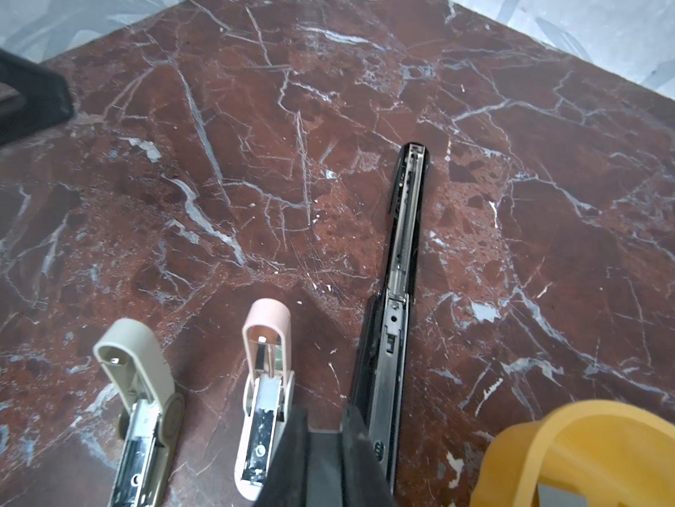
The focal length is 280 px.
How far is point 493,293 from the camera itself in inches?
9.20

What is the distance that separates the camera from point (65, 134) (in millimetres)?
282

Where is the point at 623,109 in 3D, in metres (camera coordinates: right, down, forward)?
(0.322, -0.152, 0.344)

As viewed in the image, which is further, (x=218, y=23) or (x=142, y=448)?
(x=218, y=23)

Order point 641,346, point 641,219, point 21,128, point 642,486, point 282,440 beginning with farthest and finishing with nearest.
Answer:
point 641,219, point 641,346, point 642,486, point 21,128, point 282,440

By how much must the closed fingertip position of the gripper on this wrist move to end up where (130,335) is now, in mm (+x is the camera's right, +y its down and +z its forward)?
(-97, -13, 42)

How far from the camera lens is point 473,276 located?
239mm

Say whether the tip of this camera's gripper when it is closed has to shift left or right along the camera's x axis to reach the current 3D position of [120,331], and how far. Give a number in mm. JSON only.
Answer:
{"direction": "left", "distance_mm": 102}

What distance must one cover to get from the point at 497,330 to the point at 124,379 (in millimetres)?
249

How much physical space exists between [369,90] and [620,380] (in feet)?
1.087

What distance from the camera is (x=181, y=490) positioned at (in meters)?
0.164

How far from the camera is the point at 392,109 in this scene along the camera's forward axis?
0.326 m

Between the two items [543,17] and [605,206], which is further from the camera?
[543,17]

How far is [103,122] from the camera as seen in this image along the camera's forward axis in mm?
293

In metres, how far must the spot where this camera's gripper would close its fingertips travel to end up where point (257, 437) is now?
0.098

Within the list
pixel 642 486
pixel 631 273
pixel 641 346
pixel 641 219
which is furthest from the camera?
pixel 641 219

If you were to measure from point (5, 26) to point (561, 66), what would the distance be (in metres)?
0.702

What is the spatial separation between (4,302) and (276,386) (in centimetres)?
22.6

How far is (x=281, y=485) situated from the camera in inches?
2.42

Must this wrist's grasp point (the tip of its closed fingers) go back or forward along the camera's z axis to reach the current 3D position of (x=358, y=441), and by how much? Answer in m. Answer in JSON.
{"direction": "back", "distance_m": 0.019}

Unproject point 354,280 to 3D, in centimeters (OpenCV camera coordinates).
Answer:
(1.3, 2.0, 23.1)

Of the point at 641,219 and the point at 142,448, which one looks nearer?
the point at 142,448

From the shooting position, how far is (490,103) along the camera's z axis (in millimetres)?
338

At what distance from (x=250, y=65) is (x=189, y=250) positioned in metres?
0.246

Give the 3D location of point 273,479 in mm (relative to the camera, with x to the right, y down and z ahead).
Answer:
(-15, 48, 63)

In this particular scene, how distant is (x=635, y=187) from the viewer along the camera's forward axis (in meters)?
0.293

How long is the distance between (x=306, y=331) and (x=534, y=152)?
0.946 feet
